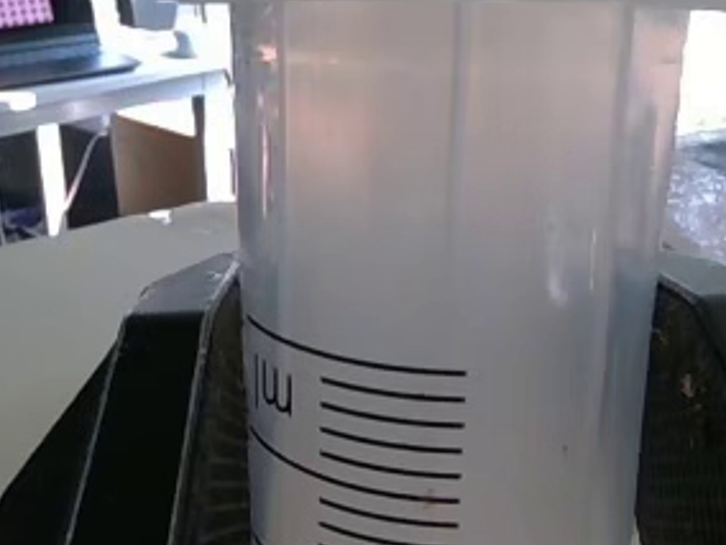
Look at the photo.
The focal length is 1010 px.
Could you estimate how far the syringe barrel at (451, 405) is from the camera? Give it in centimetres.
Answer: about 8.0 centimeters
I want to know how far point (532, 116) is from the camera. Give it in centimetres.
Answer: about 7.4 centimeters
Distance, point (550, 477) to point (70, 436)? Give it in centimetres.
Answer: about 3.8 centimeters
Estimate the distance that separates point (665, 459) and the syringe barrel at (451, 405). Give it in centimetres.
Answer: about 1.9 centimeters
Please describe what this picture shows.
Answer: The picture shows a close view of a translucent plastic cylinder with black graduation lines and an upside-down "ml" marking, held between two black gripper fingers, with a white table and a laptop in the background.
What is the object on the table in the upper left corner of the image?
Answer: A laptop.
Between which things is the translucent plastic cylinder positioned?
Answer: The translucent plastic cylinder is between the two black gripper fingers.
